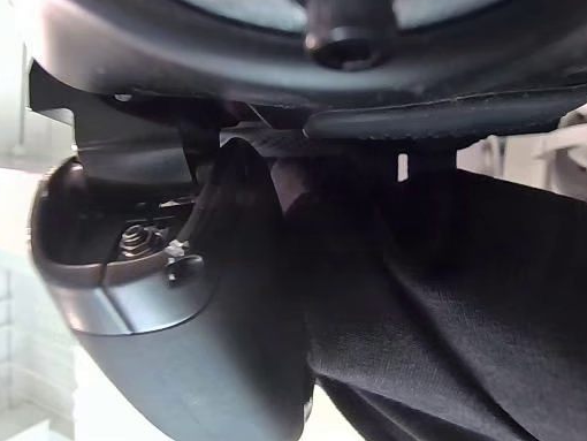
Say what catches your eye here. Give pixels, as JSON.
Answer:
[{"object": "black cloth", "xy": [494, 308]}]

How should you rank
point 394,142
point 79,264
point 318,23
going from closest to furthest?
point 318,23
point 79,264
point 394,142

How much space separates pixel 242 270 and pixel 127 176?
0.03 meters

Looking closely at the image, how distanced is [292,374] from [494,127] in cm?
7.3

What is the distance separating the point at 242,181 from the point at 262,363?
41mm

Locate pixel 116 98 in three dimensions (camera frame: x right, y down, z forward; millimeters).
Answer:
(-33, -23, 66)

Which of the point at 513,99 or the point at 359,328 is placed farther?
the point at 359,328

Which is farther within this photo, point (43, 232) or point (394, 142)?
point (394, 142)

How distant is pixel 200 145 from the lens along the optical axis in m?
0.07

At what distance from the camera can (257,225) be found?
3.16 inches

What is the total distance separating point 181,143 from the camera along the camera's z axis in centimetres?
6.4

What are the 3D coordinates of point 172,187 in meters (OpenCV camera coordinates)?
(-0.024, -0.007, 0.071)

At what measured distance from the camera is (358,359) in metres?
0.09

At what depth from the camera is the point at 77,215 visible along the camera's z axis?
7.2cm

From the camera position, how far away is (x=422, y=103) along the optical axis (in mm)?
59

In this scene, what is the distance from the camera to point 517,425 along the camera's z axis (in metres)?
0.09

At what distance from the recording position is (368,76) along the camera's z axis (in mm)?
52

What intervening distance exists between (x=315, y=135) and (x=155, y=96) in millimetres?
31
